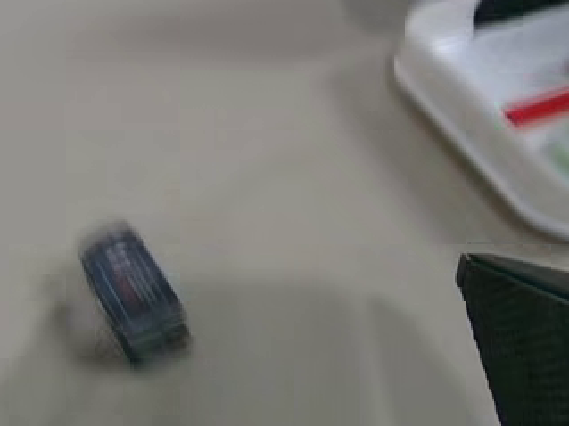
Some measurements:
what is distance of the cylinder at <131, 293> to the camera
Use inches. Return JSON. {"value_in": 5.7}
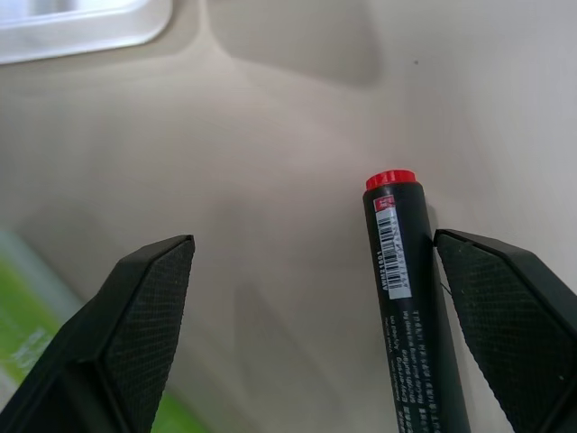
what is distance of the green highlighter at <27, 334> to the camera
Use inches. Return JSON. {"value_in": 4.2}
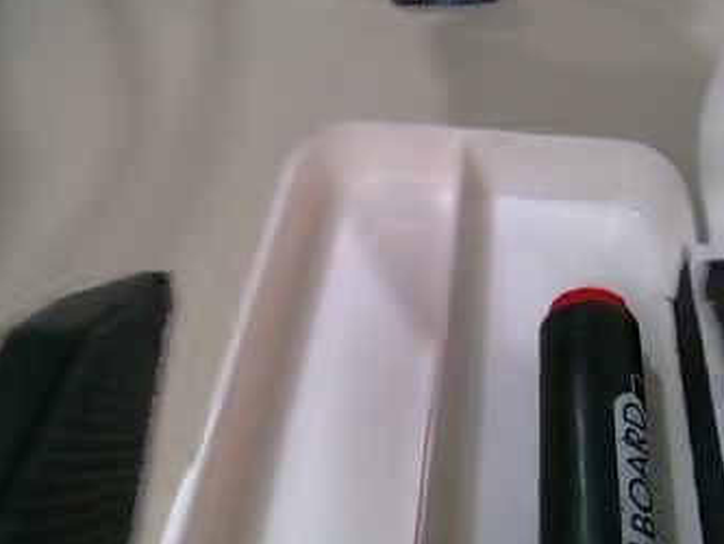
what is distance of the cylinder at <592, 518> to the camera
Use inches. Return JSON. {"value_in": 5.0}
